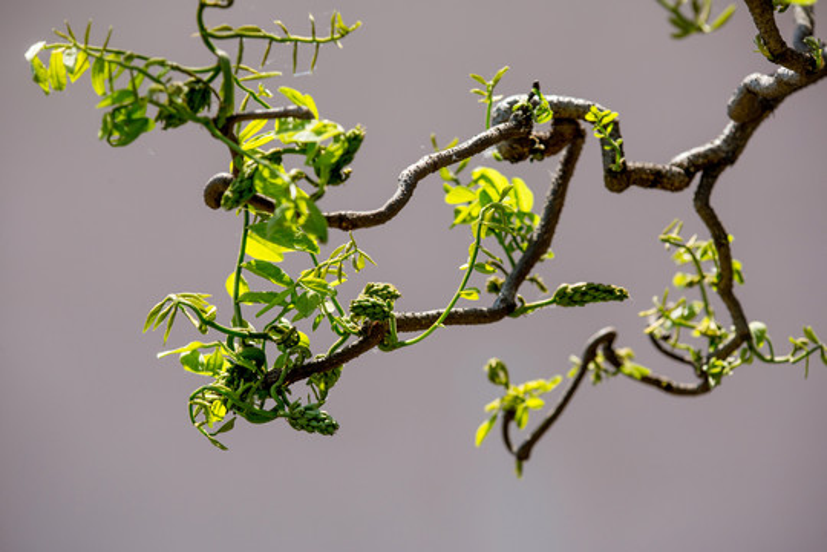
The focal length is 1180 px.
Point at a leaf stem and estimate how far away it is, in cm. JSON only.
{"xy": [239, 272], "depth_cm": 59.8}
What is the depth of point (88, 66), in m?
0.539
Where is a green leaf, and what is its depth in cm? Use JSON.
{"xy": [284, 236], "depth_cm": 58.6}
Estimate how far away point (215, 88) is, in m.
0.524
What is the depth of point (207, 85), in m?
0.513
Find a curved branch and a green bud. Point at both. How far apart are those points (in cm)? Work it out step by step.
Curved branch: at (431, 167), depth ~ 57.9 cm
Green bud: at (587, 293), depth ~ 64.0 cm
Gap across the image ~ 10.6 cm
Depth gap = 64.0 - 57.9 = 6.1 cm
Straight-line distance = sqrt(gap across the image**2 + depth gap**2) = sqrt(10.6**2 + 6.1**2) = 12.2 cm
